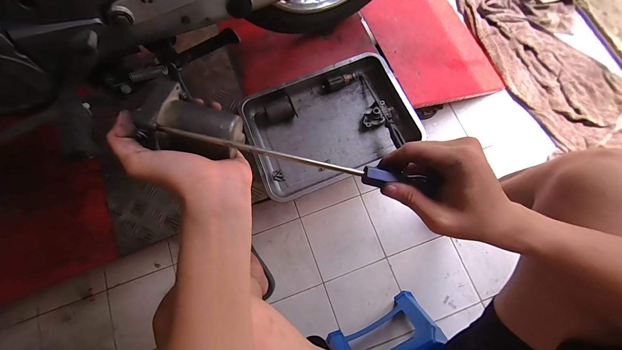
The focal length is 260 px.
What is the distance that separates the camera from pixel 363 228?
807 millimetres

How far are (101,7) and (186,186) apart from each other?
34.6 centimetres

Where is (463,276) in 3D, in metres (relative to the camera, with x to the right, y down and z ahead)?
(0.447, 0.297, 0.771)

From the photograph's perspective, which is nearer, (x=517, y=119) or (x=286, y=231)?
(x=286, y=231)

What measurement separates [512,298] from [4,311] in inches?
47.41

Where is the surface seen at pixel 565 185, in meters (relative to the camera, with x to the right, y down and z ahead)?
(0.311, 0.013, 0.322)

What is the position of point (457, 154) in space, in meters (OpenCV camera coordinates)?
(0.116, -0.017, 0.209)

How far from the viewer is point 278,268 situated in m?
0.766

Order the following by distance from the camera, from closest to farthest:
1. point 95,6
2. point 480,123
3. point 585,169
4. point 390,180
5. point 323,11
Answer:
point 390,180 → point 585,169 → point 95,6 → point 323,11 → point 480,123

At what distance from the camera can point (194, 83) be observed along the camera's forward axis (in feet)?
2.376

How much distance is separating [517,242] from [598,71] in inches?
43.99

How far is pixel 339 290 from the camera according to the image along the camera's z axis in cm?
75.6

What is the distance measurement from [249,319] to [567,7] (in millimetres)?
1383

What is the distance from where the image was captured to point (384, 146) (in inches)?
25.52

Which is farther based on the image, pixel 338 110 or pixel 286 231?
pixel 286 231

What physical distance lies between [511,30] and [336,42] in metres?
0.663

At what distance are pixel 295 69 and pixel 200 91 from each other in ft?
0.875

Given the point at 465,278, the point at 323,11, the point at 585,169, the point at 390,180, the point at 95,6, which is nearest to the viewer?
the point at 390,180

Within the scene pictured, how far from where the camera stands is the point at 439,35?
0.859 m

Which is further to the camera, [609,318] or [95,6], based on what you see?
[95,6]

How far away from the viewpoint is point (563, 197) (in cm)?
32.3

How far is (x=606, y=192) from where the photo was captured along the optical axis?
11.29 inches

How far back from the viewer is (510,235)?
0.732 feet
